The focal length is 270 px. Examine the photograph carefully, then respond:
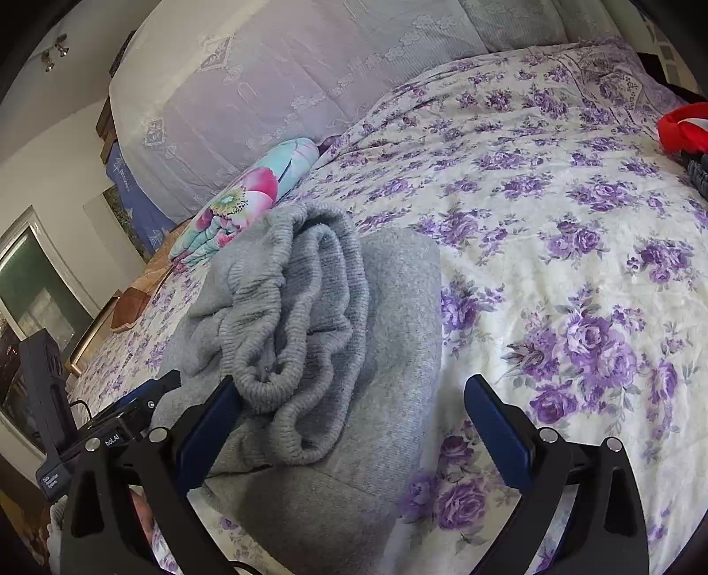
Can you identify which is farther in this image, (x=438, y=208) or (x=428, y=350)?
(x=438, y=208)

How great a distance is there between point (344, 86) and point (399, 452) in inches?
32.17

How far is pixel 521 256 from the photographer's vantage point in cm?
15.5

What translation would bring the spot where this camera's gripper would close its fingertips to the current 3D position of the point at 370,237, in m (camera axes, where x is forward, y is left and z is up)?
(0.021, -0.007, 0.072)

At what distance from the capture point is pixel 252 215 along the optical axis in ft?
1.785

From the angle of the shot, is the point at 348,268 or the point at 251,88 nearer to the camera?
the point at 348,268

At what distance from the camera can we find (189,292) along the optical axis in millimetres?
454

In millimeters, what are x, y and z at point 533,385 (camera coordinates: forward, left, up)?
(97, -78, -37)

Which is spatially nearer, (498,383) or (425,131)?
(498,383)

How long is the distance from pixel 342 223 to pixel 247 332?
0.226 ft

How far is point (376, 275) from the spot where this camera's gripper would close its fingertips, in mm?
50

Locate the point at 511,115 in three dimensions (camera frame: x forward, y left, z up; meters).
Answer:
(0.354, -0.289, 0.345)

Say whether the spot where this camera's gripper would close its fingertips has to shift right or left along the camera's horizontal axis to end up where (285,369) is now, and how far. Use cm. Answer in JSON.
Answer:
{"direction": "left", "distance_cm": 2.6}

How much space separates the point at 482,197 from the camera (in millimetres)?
230

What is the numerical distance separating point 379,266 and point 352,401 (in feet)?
0.224

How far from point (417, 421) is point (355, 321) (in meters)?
0.049

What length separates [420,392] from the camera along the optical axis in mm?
96

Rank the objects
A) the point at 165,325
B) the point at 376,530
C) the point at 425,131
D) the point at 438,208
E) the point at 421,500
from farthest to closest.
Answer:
the point at 425,131
the point at 165,325
the point at 438,208
the point at 421,500
the point at 376,530

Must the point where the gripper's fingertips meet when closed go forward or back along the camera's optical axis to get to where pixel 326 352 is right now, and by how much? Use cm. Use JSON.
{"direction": "back", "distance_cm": 2.6}

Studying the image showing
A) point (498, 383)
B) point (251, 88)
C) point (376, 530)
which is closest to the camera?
point (376, 530)

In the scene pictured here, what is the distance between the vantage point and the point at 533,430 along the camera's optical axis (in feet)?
0.210

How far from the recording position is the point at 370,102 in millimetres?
594

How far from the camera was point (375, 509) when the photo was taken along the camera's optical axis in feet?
0.222

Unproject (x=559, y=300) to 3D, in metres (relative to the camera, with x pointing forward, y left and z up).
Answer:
(0.117, -0.110, 0.000)

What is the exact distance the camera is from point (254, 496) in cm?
7.8

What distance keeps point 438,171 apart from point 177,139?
1.039 metres

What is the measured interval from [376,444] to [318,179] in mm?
660
